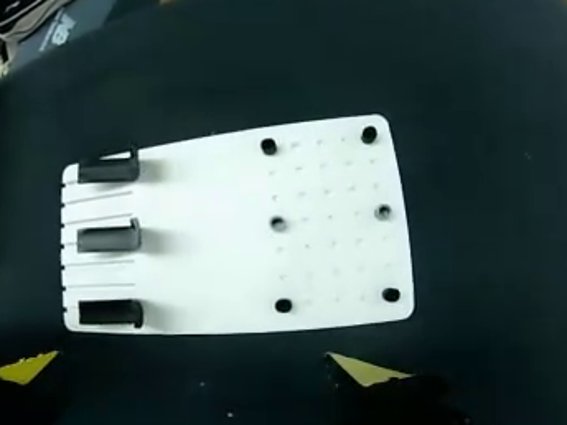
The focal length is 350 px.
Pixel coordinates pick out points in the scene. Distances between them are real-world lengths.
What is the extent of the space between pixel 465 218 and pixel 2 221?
1.517 ft

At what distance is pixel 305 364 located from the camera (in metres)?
0.250

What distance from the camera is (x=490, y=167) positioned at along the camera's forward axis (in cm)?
26.6

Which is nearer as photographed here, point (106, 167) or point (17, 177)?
point (106, 167)

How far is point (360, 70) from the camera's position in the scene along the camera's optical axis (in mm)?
289

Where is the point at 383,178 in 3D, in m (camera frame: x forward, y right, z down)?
(0.264, 0.079, -0.026)

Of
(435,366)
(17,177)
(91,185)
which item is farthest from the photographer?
(17,177)

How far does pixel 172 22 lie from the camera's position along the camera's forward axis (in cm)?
31.7

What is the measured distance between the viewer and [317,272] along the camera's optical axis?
0.255 meters

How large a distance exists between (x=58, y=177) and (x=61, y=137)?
0.045 metres

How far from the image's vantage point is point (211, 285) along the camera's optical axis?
259mm

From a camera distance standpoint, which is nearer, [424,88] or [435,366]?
[435,366]

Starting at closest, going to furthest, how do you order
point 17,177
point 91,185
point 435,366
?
1. point 435,366
2. point 91,185
3. point 17,177

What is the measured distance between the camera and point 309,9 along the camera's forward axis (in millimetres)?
305

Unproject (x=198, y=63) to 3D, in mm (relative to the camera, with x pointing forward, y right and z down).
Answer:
(303, -74, -143)

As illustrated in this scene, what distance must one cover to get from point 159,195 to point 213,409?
0.186 metres

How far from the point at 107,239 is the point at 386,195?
0.723 ft

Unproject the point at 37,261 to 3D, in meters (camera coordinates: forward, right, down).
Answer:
(0.282, -0.244, 0.048)

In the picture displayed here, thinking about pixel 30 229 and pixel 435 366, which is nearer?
pixel 435 366

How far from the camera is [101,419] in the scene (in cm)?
25.0

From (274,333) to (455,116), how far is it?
0.240m

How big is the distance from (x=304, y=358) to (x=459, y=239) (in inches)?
6.10

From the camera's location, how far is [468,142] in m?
0.271
